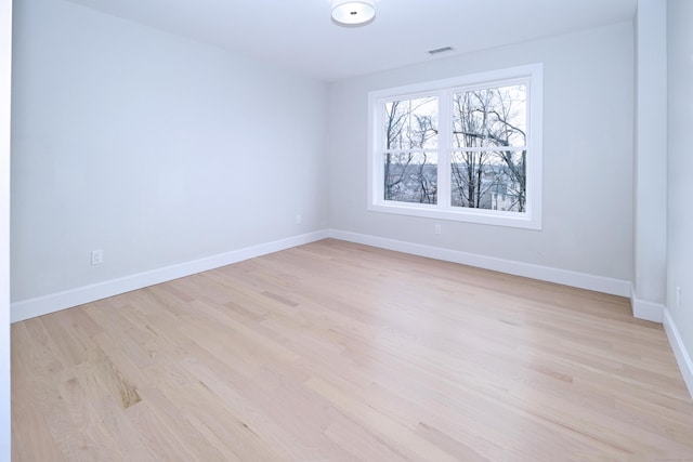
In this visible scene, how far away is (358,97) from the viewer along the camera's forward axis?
16.3 feet

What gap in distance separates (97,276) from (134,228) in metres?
0.51

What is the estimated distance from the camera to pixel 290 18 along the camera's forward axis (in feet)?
9.86

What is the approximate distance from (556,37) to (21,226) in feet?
16.1

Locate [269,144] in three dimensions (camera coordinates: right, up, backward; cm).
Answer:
(-101, 113, -449)

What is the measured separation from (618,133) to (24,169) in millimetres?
4899

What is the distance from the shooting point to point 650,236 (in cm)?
257

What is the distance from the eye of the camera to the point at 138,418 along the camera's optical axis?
1.61m

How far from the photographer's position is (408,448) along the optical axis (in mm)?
1427

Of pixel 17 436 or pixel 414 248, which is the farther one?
pixel 414 248

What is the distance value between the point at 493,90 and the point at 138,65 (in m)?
3.65

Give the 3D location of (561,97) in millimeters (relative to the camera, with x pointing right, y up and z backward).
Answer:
(2092, 1297, -3355)

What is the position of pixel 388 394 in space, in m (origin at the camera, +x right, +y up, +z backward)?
(0.22, -0.84, -1.78)

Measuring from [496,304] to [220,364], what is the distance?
224 cm

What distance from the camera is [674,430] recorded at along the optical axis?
5.00ft

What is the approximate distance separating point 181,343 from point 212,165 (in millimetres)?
2207

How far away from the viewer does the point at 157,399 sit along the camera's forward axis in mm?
1739

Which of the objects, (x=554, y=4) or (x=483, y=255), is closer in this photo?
(x=554, y=4)

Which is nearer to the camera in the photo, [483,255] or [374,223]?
[483,255]

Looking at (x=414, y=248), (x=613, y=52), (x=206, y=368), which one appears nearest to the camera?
(x=206, y=368)

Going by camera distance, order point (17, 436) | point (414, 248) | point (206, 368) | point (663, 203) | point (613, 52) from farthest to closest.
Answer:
point (414, 248) > point (613, 52) > point (663, 203) > point (206, 368) > point (17, 436)

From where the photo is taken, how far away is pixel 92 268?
9.89 ft

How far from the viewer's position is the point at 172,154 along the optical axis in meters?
3.50
